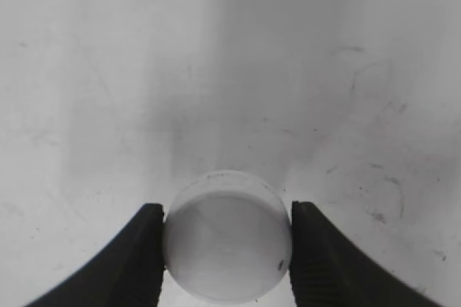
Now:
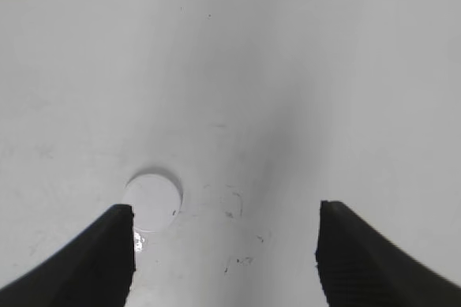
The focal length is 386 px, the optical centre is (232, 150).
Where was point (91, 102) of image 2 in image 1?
[98, 37]
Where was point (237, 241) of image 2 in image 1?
[397, 261]
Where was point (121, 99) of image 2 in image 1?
[152, 20]
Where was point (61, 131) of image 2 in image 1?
[56, 99]
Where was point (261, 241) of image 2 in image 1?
[442, 257]
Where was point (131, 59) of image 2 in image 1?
out of view
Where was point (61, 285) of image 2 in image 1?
on the gripper
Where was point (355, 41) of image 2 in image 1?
out of view
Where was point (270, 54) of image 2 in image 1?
out of view
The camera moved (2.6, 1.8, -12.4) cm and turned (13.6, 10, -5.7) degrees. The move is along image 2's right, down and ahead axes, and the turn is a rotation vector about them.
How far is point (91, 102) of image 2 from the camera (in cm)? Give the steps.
Match in image 1: (98, 37)
Lens distortion: small
Corrected for the turn = (98, 37) rotated by (-13.6, -10, 5.7) degrees = (33, 111)
Parallax in x = 33 − 91 = -58 px
Pixels from centre = 33 − 232 = -199 px
Depth = (focal length × move right − pixels from centre × move ahead) ÷ parallax = (386 × 2.6 − (-199) × (-12.4)) ÷ (-58) = (1003.6 − 2467.6) ÷ (-58) = -1464 ÷ (-58) = 25.2 cm
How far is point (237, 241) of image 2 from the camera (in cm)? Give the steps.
Match in image 1: (397, 261)
Lens distortion: small
Corrected for the turn = (397, 261) rotated by (-13.6, -10, 5.7) degrees = (318, 374)
Parallax in y = 374 − 241 = 133 px
Pixels from centre = 374 − 150 = 224 px
Depth = (focal length × move down − pixels from centre × move ahead) ÷ parallax = (386 × 1.8 − 224 × (-12.4)) ÷ 133 = (694.8 − (-2777.6)) ÷ 133 = 3472.4 ÷ 133 = 26.1 cm
